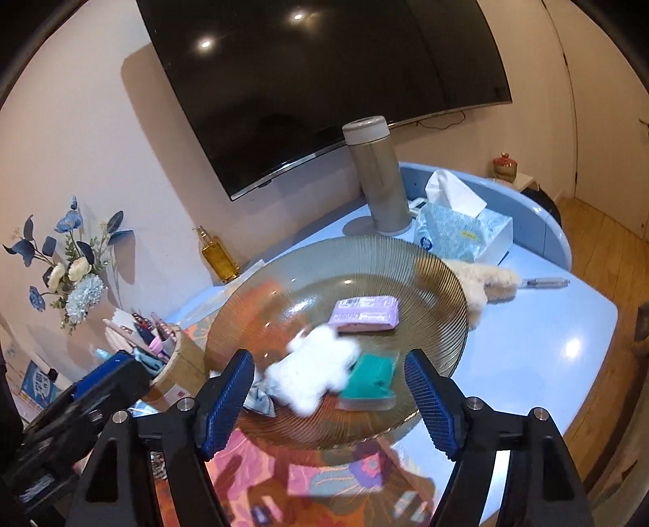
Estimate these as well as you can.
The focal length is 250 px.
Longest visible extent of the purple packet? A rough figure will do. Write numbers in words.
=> Eight centimetres
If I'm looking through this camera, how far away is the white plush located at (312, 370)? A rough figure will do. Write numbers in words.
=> Twenty-four centimetres
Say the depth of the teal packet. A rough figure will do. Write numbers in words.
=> Twenty-one centimetres
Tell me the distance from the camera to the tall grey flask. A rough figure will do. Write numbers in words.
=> Thirty-six centimetres
